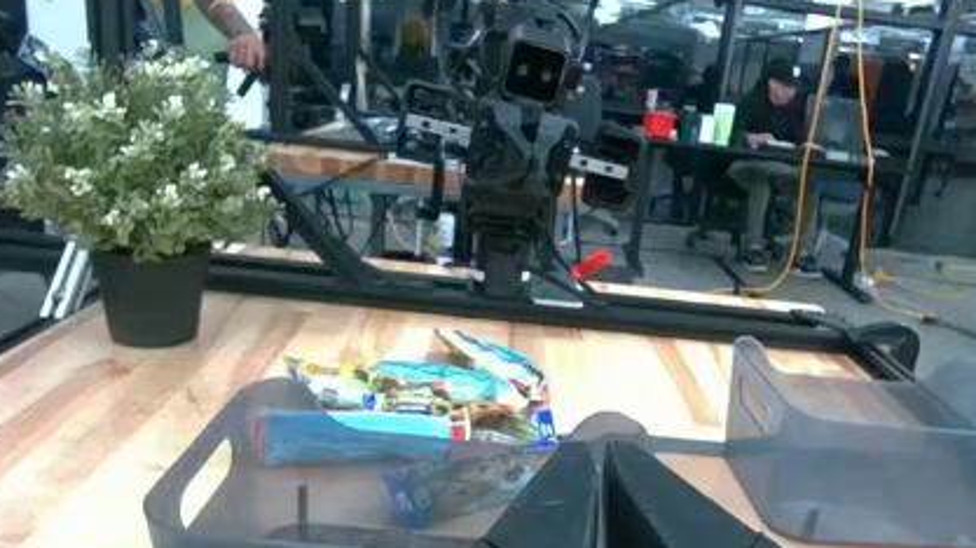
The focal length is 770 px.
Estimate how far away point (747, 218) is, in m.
4.796
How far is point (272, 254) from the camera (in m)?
0.800
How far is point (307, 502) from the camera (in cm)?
40.2
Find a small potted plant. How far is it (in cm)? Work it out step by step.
Location: (132, 158)
Edge pixels: (76, 241), (225, 94)
Apparent span = sqrt((225 - 76)^2 + (241 - 94)^2) = 209 px
Actual span ≈ 14.6 cm
Distance from the camera = focal length * actual span / apparent span = 770 * 14.6 / 209 = 53.8 cm
